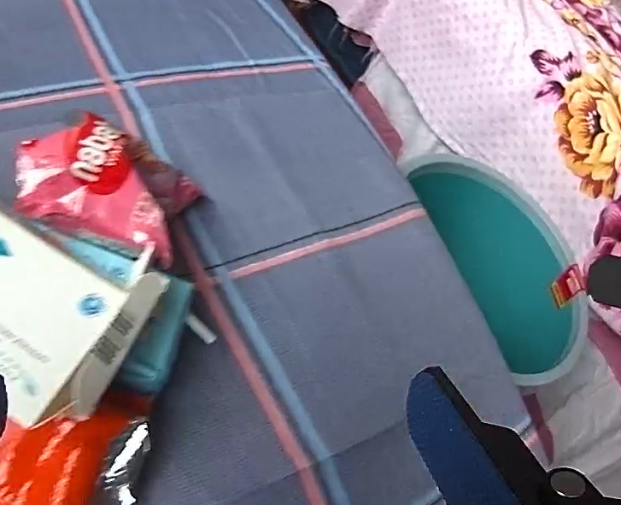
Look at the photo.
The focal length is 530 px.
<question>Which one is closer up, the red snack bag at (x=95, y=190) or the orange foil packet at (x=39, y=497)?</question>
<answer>the orange foil packet</answer>
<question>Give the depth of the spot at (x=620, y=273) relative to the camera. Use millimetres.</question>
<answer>roughly 177mm</answer>
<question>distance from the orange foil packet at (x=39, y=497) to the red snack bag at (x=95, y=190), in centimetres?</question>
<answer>roughly 12cm</answer>
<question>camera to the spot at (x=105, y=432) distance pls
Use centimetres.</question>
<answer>roughly 17cm</answer>
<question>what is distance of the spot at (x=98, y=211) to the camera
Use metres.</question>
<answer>roughly 0.20m</answer>
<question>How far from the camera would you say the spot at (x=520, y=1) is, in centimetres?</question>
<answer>roughly 53cm</answer>
